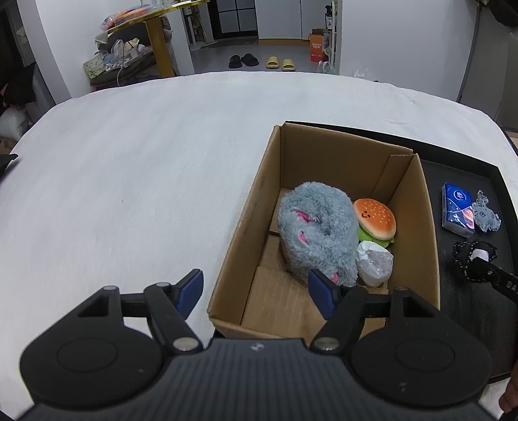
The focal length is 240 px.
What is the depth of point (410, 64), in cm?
102.5
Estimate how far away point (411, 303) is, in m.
0.078
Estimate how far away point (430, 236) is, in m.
0.151
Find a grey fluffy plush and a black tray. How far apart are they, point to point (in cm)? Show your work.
Grey fluffy plush: pixel (330, 231), depth ≈ 19.0 cm
Black tray: pixel (445, 167), depth ≈ 29.8 cm
Gap in the image plane ≈ 26.5 cm
Depth gap = 29.8 − 19.0 = 10.8 cm
Straight-line distance = √(gap in the image plane² + depth gap²) = √(26.5² + 10.8²) = 28.6 cm
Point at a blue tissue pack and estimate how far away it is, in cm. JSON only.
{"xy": [457, 211], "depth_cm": 23.0}
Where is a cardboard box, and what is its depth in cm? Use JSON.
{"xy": [256, 300], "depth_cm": 21.2}
